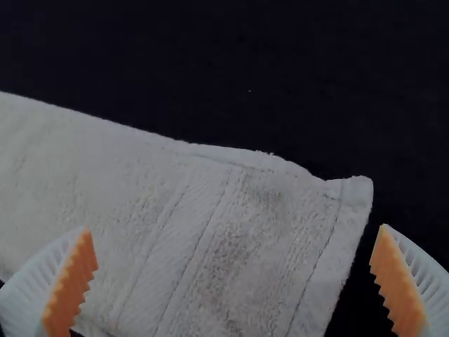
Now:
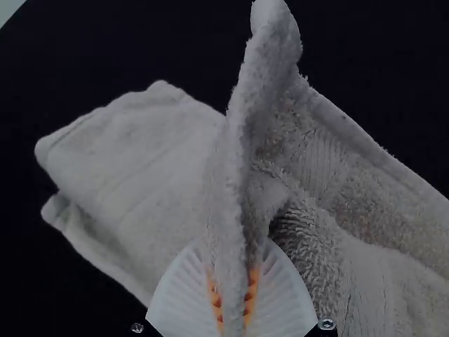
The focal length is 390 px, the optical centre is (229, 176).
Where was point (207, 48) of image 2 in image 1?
[18, 49]
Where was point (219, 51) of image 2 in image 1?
[25, 48]
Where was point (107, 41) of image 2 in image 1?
out of view
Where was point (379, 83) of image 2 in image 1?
[137, 27]
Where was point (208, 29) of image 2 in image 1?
[22, 35]
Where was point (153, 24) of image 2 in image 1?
out of view
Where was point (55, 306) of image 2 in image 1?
out of view
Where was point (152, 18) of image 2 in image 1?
out of view
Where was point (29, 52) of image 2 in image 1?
out of view
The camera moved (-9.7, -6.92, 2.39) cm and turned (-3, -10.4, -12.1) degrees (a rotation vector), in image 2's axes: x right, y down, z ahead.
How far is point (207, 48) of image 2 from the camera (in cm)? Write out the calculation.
Same point in image 1: (18, 49)
Lens distortion: too large to triangulate
Estimated depth ≈ 29.4 cm
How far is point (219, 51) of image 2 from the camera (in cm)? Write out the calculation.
Same point in image 1: (25, 48)
Lens distortion: too large to triangulate
Estimated depth ≈ 28.8 cm
